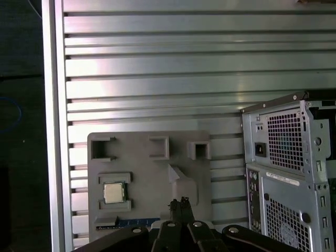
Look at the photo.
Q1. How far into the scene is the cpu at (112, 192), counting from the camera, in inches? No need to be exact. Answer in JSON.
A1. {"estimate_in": 14}

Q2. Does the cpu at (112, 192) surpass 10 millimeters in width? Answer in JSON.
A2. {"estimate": true}

